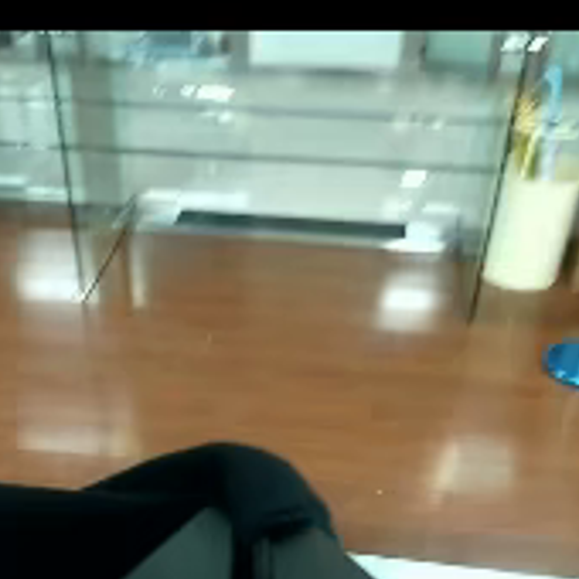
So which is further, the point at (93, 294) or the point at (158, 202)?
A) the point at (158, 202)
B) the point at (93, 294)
A
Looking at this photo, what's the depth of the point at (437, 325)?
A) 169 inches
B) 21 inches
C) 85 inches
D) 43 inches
D
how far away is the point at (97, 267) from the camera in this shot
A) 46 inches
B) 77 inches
A
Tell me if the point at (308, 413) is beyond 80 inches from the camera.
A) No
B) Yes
A
